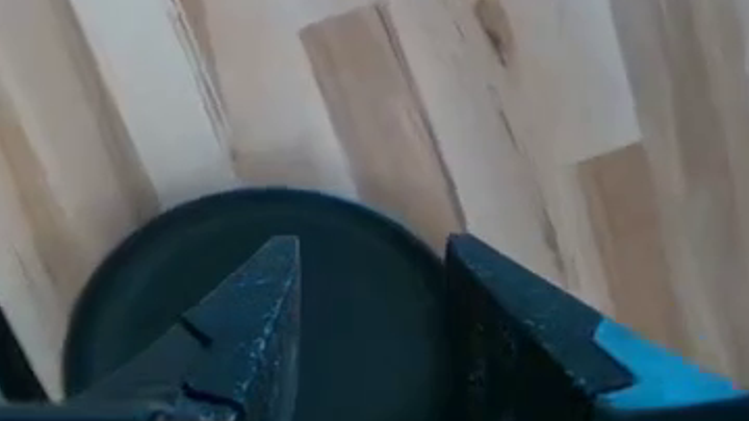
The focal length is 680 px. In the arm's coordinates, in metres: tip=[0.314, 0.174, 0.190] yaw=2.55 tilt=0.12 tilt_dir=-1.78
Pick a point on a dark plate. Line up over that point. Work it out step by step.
Dark plate: at (363, 324)
Going straight down, the gripper lands at: (358, 82)
Gap right in the picture ≈ 0.005 m
Gap up in the picture ≈ -0.111 m
Picture right, in the arm's axes = (cos(yaw), sin(yaw)) = (cos(2.55), sin(2.55)) = (-0.830, 0.558)
Picture up, in the arm's axes = (-sin(yaw), cos(yaw)) = (-0.558, -0.830)
Move = gap right × picture right + gap up × picture up = 0.005 × (-0.830, 0.558) + (-0.111) × (-0.558, -0.830) = (0.058, 0.095) m
New position = tip + move = (0.314, 0.174) + (0.058, 0.095) = (0.372, 0.269) m
Length of the move = √(0.058² + 0.095²) = 0.111 m
Lined up before the move (within 0.02 m)? 0.111 ≥ 0.02, so no
